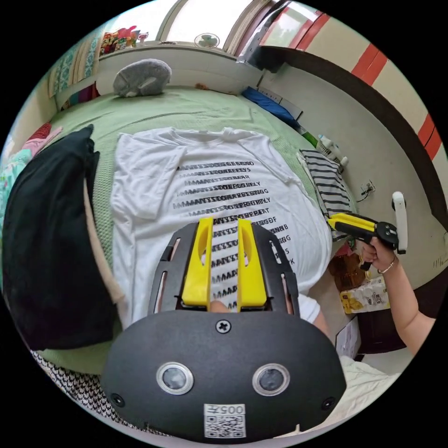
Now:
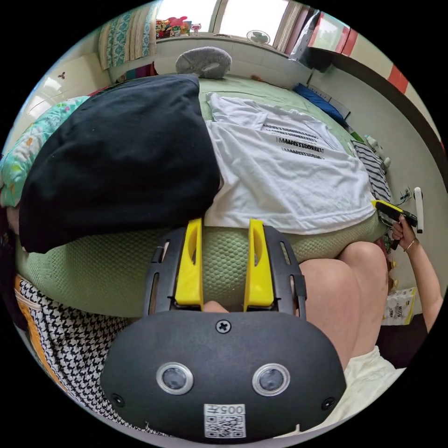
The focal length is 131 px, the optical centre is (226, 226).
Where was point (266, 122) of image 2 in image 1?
[183, 161]
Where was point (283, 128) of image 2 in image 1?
[204, 165]
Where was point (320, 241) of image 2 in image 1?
hidden
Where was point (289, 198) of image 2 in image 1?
hidden
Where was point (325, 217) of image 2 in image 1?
hidden
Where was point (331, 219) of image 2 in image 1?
hidden
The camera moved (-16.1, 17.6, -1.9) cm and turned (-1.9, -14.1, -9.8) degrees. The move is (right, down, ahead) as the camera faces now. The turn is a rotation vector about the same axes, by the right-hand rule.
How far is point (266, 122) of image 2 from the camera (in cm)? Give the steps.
In image 1: (183, 161)
Lens distortion: too large to triangulate
Depth ≈ 39.6 cm
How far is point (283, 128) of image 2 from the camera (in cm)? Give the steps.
In image 1: (204, 165)
Lens distortion: too large to triangulate
Depth ≈ 40.1 cm
